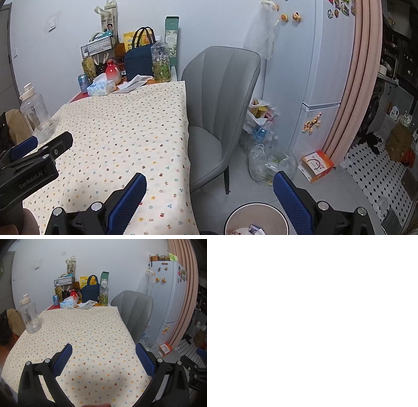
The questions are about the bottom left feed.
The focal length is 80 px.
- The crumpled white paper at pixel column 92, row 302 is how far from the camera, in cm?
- 76.7 centimetres.
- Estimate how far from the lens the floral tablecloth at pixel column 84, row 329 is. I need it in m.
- 0.411 metres.
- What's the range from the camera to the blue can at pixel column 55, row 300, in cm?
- 69.8 centimetres.
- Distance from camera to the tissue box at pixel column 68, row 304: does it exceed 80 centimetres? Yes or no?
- No.
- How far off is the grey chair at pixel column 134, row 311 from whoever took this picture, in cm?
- 74.6 centimetres.
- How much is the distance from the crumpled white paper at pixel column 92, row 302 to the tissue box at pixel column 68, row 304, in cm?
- 24.4 centimetres.
